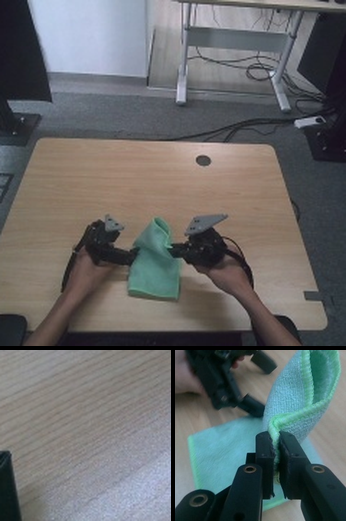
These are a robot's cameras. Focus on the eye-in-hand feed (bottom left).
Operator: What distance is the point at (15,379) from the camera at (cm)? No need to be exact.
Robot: about 13 cm
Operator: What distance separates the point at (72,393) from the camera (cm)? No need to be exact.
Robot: about 12 cm
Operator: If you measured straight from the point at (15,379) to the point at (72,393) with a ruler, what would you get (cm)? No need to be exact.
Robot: about 2 cm
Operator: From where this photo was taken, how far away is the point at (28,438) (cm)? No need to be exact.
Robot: about 11 cm
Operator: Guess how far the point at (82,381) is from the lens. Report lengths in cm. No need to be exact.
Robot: about 12 cm
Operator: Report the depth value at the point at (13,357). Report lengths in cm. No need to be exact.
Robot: about 13 cm
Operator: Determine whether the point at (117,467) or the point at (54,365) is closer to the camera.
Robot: the point at (117,467)
